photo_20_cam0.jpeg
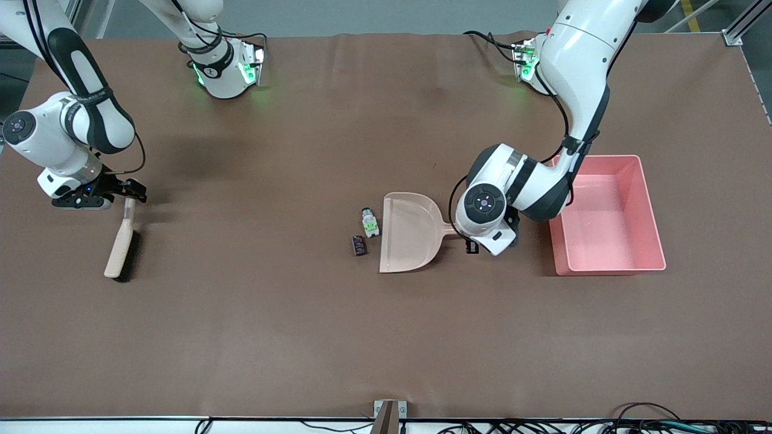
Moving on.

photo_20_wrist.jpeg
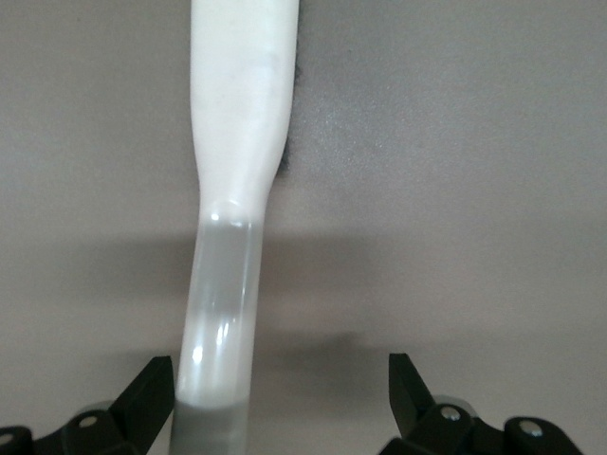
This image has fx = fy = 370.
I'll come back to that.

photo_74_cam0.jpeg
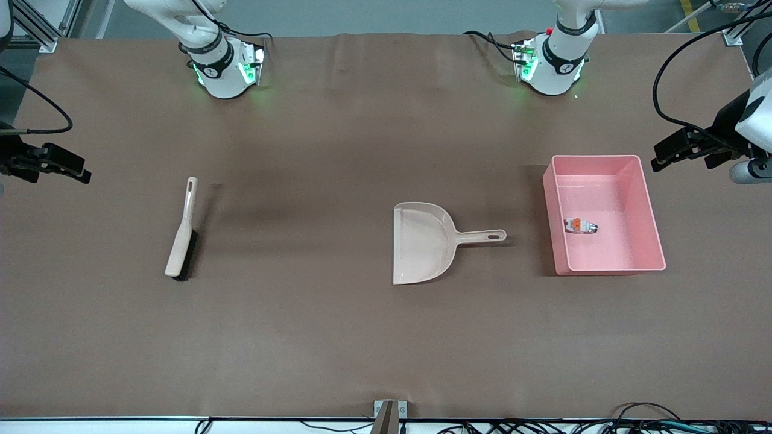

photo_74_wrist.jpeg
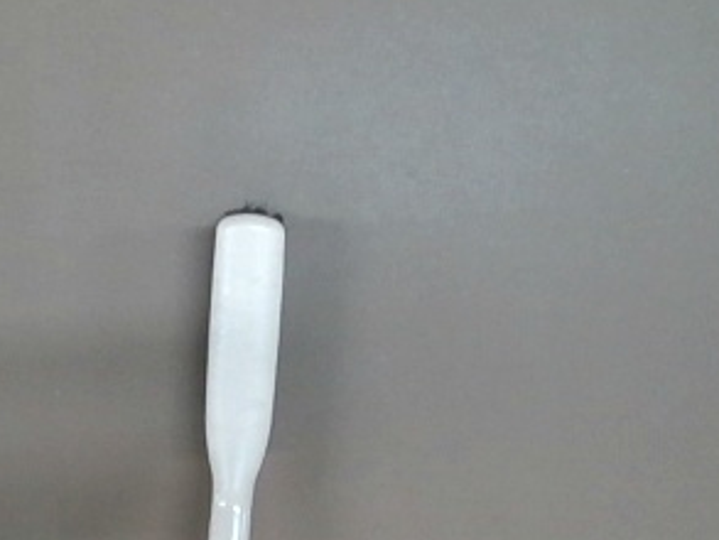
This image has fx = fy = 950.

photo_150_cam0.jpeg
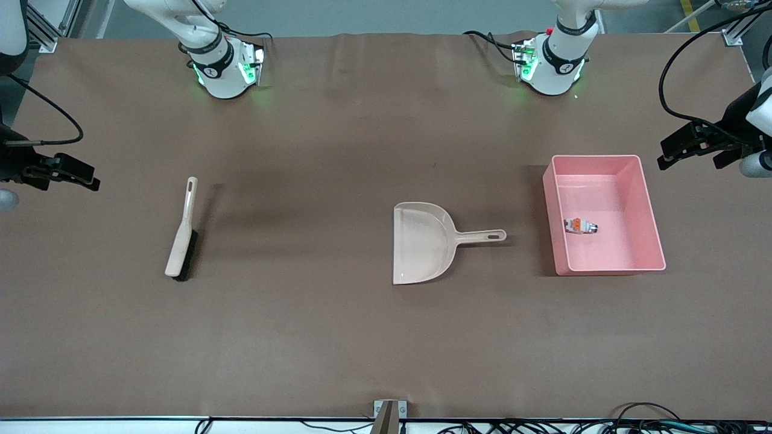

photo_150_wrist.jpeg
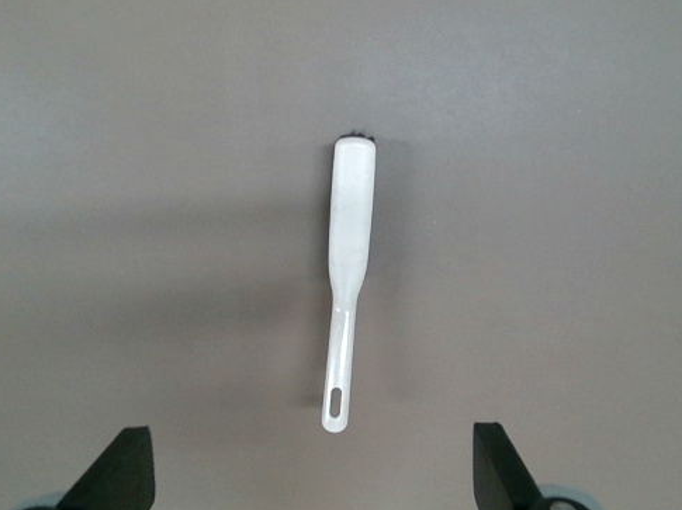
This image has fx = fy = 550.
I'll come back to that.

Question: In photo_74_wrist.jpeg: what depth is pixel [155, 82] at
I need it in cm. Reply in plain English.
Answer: About 56.0 centimetres.

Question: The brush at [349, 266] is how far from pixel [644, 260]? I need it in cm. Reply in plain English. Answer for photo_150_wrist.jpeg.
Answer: Straight line: 30.7 centimetres.

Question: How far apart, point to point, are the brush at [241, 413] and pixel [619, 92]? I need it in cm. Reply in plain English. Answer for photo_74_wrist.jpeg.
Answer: Estimated: 28.7 centimetres.

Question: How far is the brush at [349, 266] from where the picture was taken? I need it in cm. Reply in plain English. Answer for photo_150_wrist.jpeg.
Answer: Approximately 51.7 centimetres.

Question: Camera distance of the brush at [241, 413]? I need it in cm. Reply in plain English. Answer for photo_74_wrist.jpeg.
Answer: About 52.5 centimetres.

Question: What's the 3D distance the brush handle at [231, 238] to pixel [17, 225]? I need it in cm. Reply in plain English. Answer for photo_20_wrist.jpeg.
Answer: roughly 12.8 centimetres

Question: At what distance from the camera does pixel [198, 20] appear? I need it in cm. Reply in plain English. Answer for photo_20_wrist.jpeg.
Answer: That's 12.9 centimetres.

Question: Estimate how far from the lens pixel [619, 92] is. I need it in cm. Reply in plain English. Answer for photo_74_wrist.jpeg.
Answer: Somewhere near 58.6 centimetres.

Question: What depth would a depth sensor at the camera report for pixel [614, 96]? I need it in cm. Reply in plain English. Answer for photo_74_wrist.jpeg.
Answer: Estimated at 58.6 centimetres.

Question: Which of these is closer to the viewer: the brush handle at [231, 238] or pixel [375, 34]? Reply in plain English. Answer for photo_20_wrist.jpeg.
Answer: Looks like the brush handle at [231, 238].

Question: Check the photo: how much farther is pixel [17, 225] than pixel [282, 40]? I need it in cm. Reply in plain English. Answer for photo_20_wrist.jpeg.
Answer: Pixel [17, 225] is 4.9 centimetres farther back.

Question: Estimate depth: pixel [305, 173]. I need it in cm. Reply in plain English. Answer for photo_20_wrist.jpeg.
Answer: It's 17.9 centimetres away.

